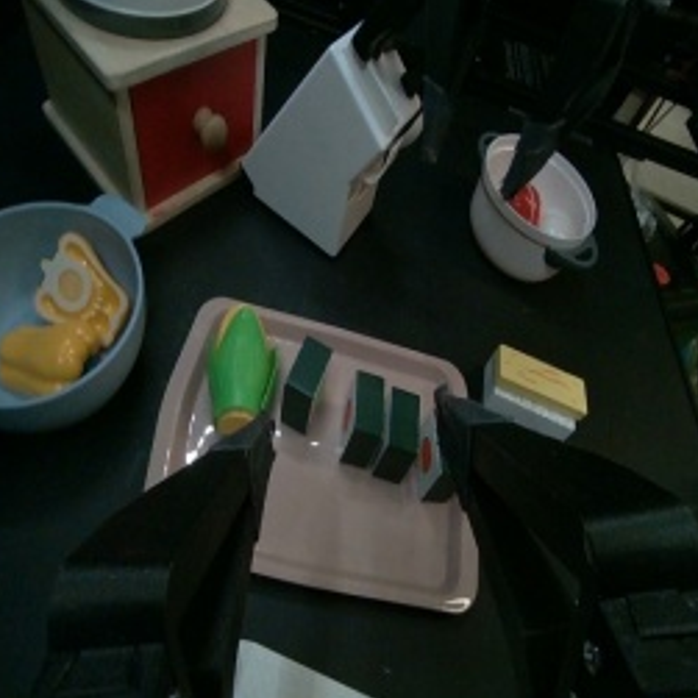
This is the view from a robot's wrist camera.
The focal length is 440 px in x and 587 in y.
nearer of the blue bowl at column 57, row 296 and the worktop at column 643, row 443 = blue bowl
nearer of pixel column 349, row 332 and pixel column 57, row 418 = pixel column 57, row 418
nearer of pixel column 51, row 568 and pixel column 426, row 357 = pixel column 51, row 568
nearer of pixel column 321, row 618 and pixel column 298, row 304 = pixel column 321, row 618
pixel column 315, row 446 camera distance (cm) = 30.2
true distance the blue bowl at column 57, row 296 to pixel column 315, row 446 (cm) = 18.9
